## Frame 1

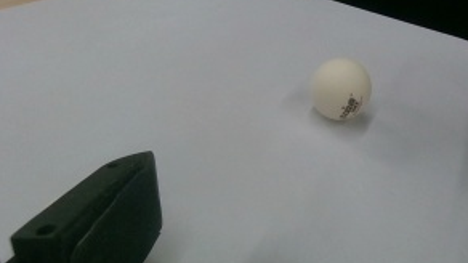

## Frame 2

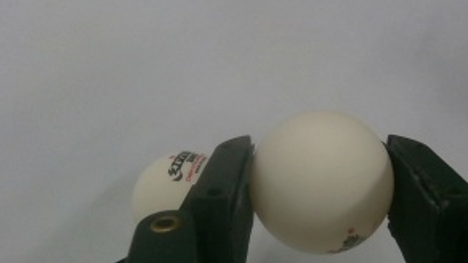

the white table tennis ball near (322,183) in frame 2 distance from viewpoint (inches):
2.7
